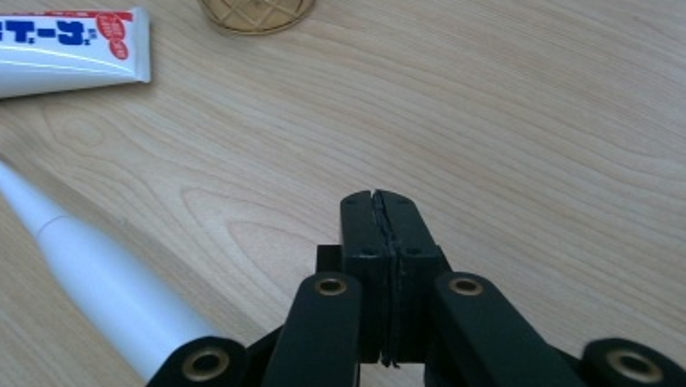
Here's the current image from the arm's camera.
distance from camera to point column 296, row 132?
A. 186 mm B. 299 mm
A.
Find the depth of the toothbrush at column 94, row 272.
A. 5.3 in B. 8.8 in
A.
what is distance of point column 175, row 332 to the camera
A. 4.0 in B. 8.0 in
A.
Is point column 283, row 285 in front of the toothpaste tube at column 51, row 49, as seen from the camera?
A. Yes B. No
A.
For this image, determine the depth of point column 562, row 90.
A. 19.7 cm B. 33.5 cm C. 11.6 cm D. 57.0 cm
A.
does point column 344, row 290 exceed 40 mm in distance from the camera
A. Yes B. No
A.
